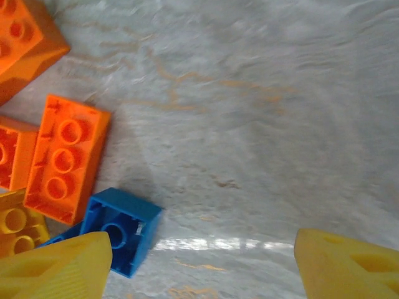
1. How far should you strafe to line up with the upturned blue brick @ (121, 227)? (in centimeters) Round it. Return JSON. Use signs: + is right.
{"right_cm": -4}
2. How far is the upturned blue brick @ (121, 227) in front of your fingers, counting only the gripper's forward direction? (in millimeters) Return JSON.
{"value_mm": 20}
